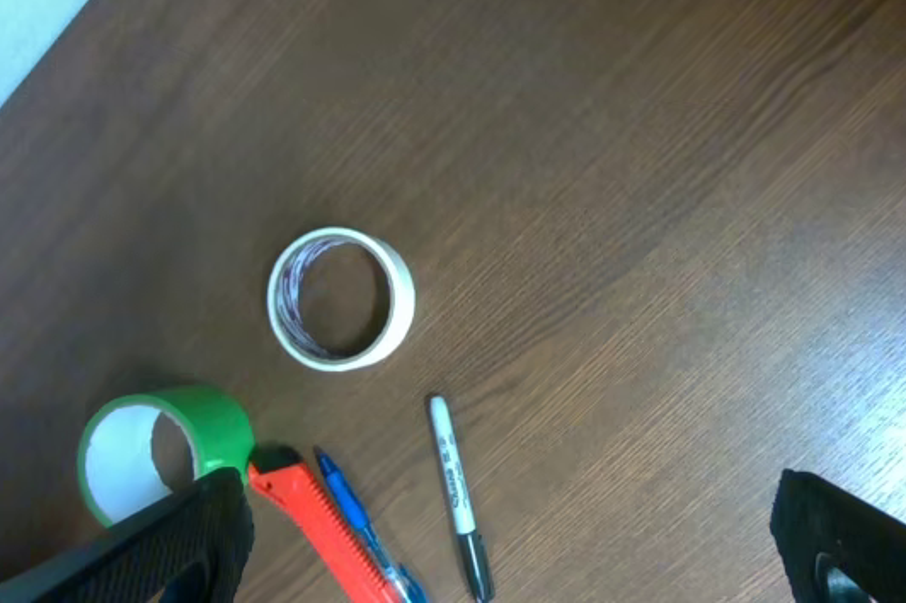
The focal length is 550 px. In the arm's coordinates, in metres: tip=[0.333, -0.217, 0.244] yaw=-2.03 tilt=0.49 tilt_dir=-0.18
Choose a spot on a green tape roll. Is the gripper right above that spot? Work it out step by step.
Green tape roll: pixel (121, 484)
Spot straight below the gripper: (576, 365)
Gap right in the picture: about -0.297 m
Gap up in the picture: about -0.081 m
Picture right, in the arm's axes = (cos(yaw), sin(yaw)) = (cos(-2.03), sin(-2.03)) = (-0.443, -0.896)
Picture up, in the arm's axes = (-sin(yaw), cos(yaw)) = (0.896, -0.443)
Move = gap right * picture right + gap up * picture up = -0.297 * (-0.443, -0.896) + (-0.081) * (0.896, -0.443) = (0.059, 0.302) m
Target = tip + move = (0.333, -0.217) + (0.059, 0.302) = (0.392, 0.085) m
Length of the move = sqrt(0.059^2 + 0.302^2) = 0.308 m
Lined up (within 0.02 m)? 0.308 >= 0.02, so no
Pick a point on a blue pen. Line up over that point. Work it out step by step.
Blue pen: pixel (353, 510)
Spot straight below the gripper: (576, 365)
Gap right in the picture: about -0.144 m
Gap up in the picture: about -0.096 m
Picture right, in the arm's axes = (cos(yaw), sin(yaw)) = (cos(-2.03), sin(-2.03)) = (-0.443, -0.896)
Picture up, in the arm's axes = (-sin(yaw), cos(yaw)) = (0.896, -0.443)
Move = gap right * picture right + gap up * picture up = -0.144 * (-0.443, -0.896) + (-0.096) * (0.896, -0.443) = (-0.022, 0.172) m
Target = tip + move = (0.333, -0.217) + (-0.022, 0.172) = (0.311, -0.045) m
Length of the move = sqrt((-0.022)^2 + 0.172^2) = 0.173 m
Lined up before the move (within 0.02 m)? 0.173 >= 0.02, so no
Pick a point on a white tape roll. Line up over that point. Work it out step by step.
White tape roll: pixel (322, 239)
Spot straight below the gripper: (576, 365)
Gap right in the picture: about -0.161 m
Gap up in the picture: about 0.080 m
Picture right, in the arm's axes = (cos(yaw), sin(yaw)) = (cos(-2.03), sin(-2.03)) = (-0.443, -0.896)
Picture up, in the arm's axes = (-sin(yaw), cos(yaw)) = (0.896, -0.443)
Move = gap right * picture right + gap up * picture up = -0.161 * (-0.443, -0.896) + 0.080 * (0.896, -0.443) = (0.143, 0.109) m
Target = tip + move = (0.333, -0.217) + (0.143, 0.109) = (0.476, -0.108) m
Length of the move = sqrt(0.143^2 + 0.109^2) = 0.180 m
Lined up before the move (within 0.02 m)? 0.180 >= 0.02, so no
